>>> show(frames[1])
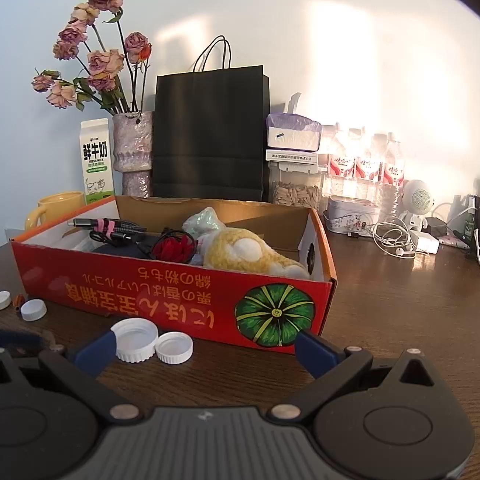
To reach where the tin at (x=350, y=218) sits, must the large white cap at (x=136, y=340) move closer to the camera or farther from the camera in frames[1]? Farther.
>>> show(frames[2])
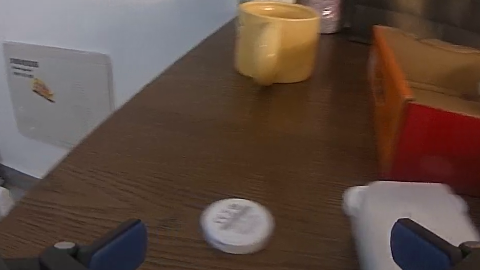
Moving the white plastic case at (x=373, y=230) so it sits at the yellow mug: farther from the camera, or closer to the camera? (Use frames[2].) Farther.
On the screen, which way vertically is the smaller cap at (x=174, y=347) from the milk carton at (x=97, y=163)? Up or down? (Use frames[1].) Down.
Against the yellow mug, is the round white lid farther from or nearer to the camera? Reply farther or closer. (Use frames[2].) Closer.
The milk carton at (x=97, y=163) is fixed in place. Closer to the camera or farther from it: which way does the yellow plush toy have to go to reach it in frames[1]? Farther.
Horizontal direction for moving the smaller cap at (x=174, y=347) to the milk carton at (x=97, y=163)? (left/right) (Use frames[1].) Left.
